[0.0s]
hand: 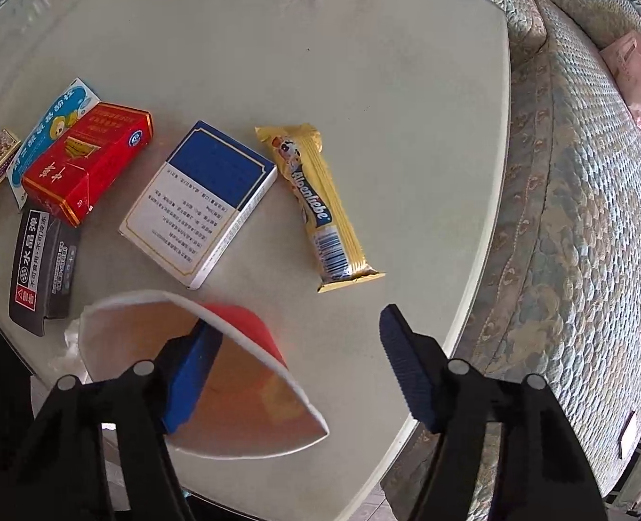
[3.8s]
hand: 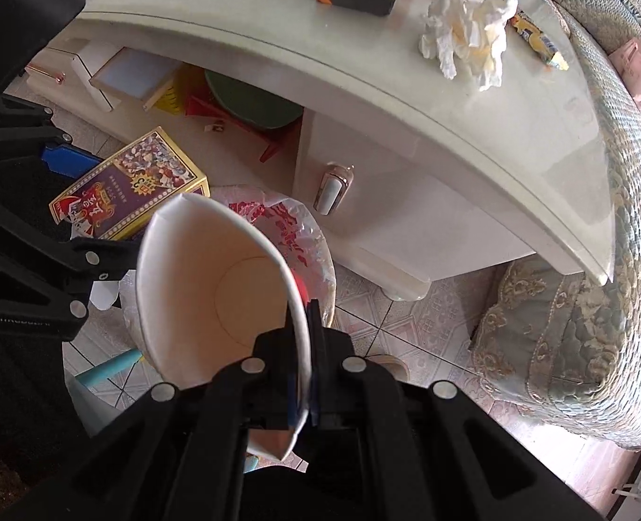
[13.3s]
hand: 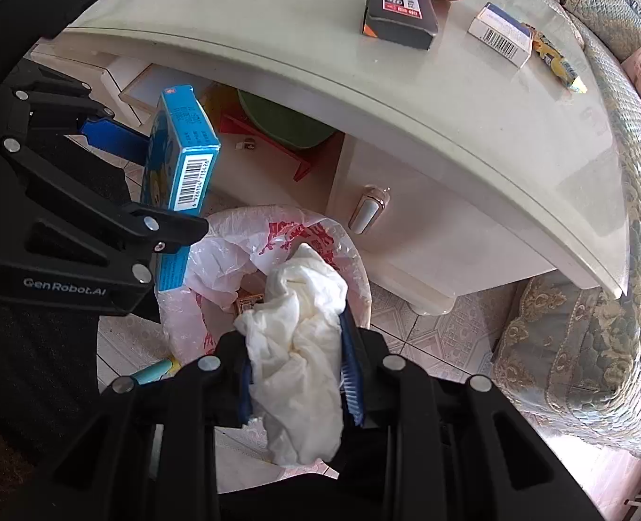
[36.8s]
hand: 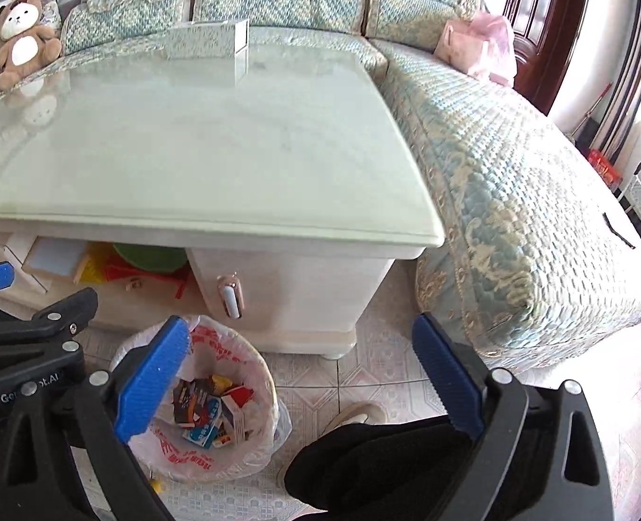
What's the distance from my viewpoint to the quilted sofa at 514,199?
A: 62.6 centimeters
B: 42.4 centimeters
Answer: B
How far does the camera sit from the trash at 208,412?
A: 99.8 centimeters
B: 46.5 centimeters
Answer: B
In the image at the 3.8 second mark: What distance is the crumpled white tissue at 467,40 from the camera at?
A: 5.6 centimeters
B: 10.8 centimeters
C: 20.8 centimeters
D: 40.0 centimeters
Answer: B
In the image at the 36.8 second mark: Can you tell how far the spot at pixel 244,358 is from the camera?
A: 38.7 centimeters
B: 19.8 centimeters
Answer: A
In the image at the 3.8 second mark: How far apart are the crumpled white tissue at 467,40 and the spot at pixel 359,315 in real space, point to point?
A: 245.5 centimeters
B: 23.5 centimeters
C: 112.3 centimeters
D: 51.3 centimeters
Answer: D
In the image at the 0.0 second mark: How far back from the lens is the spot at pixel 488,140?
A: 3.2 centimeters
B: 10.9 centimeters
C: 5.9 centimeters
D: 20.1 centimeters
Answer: D
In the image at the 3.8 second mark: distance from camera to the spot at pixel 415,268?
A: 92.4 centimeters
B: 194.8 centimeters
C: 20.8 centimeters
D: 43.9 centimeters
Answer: D
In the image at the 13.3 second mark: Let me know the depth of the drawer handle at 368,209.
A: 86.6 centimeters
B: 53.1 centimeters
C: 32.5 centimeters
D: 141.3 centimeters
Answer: C
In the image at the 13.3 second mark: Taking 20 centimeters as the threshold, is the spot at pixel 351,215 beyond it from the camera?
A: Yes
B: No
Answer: A
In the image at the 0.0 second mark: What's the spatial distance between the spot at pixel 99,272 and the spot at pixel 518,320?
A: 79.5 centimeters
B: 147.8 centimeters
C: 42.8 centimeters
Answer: C
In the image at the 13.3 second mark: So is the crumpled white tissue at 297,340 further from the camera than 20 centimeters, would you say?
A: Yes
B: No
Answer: B
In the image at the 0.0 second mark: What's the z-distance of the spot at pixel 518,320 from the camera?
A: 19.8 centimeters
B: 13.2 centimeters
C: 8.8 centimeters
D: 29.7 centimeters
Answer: D
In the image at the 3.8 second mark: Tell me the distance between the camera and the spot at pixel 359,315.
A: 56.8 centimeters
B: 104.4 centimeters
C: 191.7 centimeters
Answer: A
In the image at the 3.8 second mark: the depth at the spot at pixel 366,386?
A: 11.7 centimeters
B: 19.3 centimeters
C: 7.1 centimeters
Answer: C
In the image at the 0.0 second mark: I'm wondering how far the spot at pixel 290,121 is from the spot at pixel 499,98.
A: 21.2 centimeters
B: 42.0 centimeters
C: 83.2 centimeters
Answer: A
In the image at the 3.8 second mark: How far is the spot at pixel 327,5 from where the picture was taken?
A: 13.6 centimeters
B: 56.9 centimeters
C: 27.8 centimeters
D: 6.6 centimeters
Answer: A
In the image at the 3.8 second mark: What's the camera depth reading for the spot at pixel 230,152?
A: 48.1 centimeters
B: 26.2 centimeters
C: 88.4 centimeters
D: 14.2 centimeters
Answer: A
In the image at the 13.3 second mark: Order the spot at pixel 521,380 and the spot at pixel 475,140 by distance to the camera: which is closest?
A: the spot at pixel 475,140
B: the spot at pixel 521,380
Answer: A
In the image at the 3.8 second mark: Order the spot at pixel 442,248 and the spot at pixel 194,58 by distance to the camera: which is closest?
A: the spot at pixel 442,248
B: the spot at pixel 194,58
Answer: B
